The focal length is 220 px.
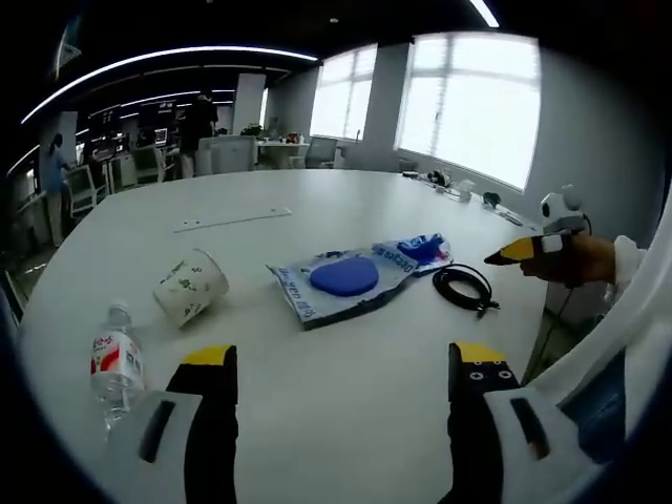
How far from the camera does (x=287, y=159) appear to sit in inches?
129.56

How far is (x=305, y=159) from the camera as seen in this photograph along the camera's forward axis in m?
3.110

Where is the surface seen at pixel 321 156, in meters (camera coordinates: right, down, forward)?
(-0.304, -1.335, 2.996)

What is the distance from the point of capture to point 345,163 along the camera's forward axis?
3.312 meters

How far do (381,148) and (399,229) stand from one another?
2714mm

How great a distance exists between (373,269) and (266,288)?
6.35 inches

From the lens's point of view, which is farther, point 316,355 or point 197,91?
point 197,91

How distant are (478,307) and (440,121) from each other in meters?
2.580

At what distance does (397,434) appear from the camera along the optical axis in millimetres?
138

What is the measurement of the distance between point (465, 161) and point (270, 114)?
18.984 feet

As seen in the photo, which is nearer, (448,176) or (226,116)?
(448,176)

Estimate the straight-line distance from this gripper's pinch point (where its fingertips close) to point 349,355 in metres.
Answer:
0.109

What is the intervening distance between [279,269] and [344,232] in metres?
0.216

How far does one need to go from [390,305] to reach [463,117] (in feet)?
8.287

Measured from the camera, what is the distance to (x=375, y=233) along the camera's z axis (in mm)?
499

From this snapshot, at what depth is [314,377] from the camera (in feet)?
0.608

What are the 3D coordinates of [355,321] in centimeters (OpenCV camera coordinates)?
(1.5, 8.8, 25.9)

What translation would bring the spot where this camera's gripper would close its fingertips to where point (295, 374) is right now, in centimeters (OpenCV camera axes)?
(-4.3, 6.9, 6.1)

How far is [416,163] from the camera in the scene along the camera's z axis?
8.170ft

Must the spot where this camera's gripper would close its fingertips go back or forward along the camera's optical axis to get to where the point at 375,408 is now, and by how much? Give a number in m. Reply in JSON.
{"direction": "forward", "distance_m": 0.037}

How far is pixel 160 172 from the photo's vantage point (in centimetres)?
181.2

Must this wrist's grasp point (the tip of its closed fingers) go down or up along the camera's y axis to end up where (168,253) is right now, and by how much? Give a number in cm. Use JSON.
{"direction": "up", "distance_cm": 4.3}

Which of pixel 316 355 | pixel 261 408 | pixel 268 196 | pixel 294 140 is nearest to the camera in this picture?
pixel 261 408

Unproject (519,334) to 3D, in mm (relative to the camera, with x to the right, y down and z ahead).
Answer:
(280, 135, 249)

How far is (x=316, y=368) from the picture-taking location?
195 millimetres

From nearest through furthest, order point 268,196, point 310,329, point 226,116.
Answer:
1. point 310,329
2. point 268,196
3. point 226,116

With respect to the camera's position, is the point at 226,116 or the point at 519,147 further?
the point at 226,116
